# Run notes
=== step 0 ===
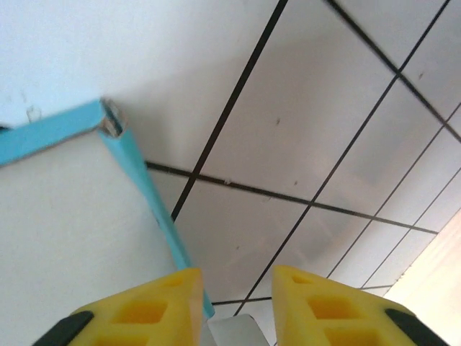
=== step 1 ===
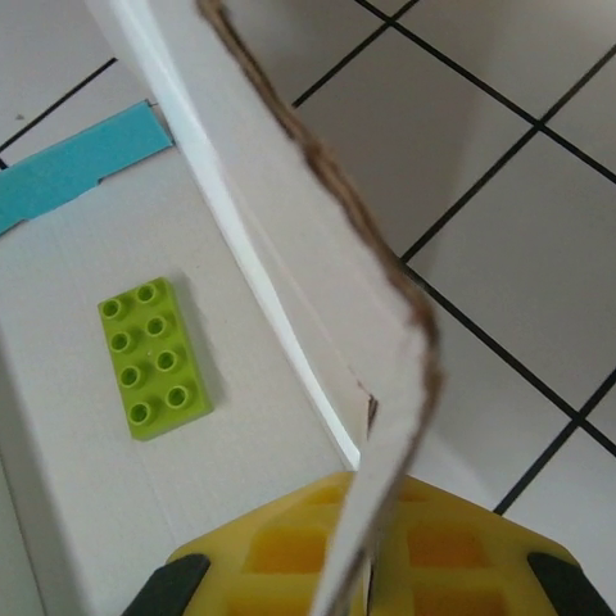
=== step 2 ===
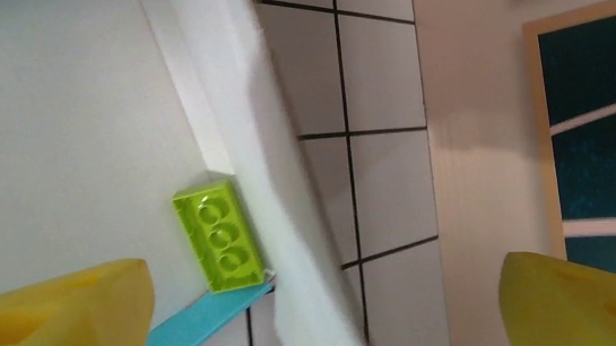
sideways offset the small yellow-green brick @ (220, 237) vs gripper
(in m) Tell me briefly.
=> Close to 0.056 m left.
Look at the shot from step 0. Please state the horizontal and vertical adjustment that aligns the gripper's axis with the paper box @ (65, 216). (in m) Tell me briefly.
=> 0.073 m left and 0.002 m up.
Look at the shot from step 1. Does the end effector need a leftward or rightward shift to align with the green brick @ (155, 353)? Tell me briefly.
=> It's left for the green brick @ (155, 353).
